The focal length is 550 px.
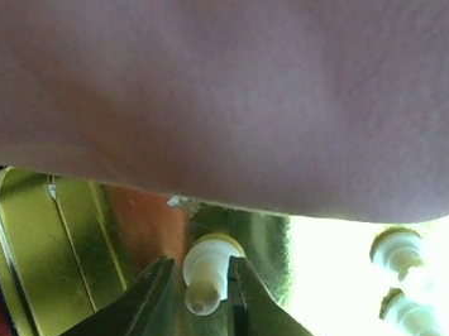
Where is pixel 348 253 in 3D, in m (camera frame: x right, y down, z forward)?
(0.040, 0.028, 0.175)

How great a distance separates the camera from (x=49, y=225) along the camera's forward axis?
16.9 cm

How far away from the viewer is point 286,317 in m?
0.097

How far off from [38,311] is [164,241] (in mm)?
48

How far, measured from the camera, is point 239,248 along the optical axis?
17.6 cm

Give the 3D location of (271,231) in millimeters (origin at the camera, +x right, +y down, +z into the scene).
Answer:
(15, 21, 176)

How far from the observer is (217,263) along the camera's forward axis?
17.2 cm

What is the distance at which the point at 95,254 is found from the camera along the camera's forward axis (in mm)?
182

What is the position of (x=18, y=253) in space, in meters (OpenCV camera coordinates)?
(-0.055, 0.023, 0.144)

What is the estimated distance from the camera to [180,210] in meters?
0.178

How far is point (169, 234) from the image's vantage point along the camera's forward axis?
7.06 inches

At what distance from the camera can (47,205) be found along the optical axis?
17.2 cm

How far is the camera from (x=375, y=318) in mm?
177

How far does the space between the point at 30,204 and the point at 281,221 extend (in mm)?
77
